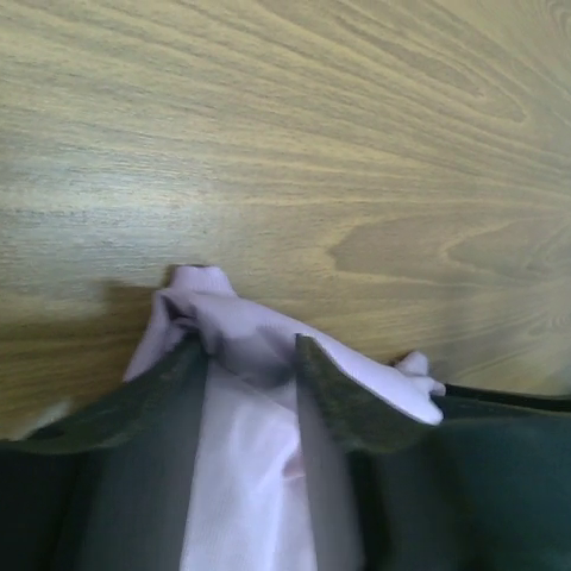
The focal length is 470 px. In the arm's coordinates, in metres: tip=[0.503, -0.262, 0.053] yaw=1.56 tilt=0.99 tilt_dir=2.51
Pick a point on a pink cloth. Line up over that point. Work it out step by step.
Pink cloth: at (248, 520)
Where the gripper would land: (250, 342)
Error right in the picture: about 0.019 m
Error up in the picture: about -0.084 m
Picture right, in the arm's axes = (cos(yaw), sin(yaw)) = (cos(1.56), sin(1.56)) = (0.011, 1.000)
Picture up, in the arm's axes = (-sin(yaw), cos(yaw)) = (-1.000, 0.011)
Move = error right * picture right + error up * picture up = 0.019 * (0.011, 1.000) + (-0.084) * (-1.000, 0.011) = (0.084, 0.018) m
New position = tip + move = (0.503, -0.262) + (0.084, 0.018) = (0.587, -0.244) m
Distance to move = sqrt(0.084^2 + 0.018^2) = 0.086 m
Lined up to begin with (within 0.02 m)? 0.086 >= 0.02, so no
